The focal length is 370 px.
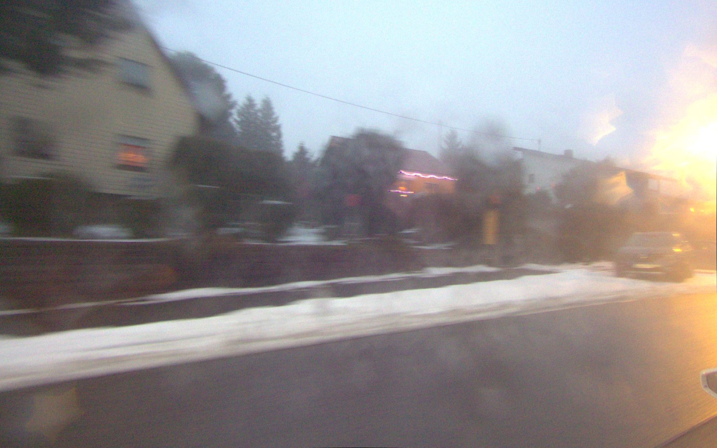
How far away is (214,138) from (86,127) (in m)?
4.29

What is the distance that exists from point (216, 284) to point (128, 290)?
1.47 m

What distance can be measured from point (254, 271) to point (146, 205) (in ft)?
7.76

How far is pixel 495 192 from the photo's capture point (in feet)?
40.1

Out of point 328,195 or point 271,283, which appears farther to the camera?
point 328,195

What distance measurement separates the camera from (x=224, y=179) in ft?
45.0

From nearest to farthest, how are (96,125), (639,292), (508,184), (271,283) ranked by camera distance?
1. (271,283)
2. (639,292)
3. (508,184)
4. (96,125)

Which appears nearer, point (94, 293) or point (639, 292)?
point (94, 293)

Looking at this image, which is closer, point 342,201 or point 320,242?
point 320,242

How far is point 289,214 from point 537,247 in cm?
1127

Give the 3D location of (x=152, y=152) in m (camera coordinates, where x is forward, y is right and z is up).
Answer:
(14.24, -8.09, 2.76)

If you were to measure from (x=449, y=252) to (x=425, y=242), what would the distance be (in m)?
0.82

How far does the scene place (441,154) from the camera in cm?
1377

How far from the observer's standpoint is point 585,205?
20145 millimetres

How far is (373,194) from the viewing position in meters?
13.3

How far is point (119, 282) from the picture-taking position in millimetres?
6274

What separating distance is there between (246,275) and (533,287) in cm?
629

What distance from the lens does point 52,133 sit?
12.4 meters

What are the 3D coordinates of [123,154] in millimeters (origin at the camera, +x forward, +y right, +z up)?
(13731, -8873, 2578)

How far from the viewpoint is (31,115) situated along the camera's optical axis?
12.0m

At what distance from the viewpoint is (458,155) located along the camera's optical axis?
1260cm

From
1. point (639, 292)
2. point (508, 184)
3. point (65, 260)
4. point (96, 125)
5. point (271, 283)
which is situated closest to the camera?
point (65, 260)

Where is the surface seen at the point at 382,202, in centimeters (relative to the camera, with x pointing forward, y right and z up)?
(1361, 78, 88)
